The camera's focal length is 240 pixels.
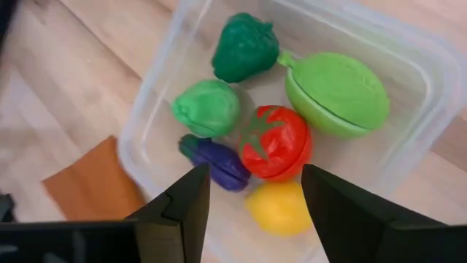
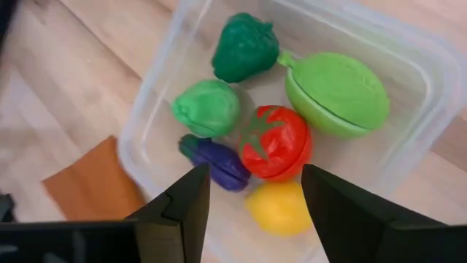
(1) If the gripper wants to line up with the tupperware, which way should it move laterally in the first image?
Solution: Right.
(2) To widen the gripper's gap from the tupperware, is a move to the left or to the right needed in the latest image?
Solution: Left.
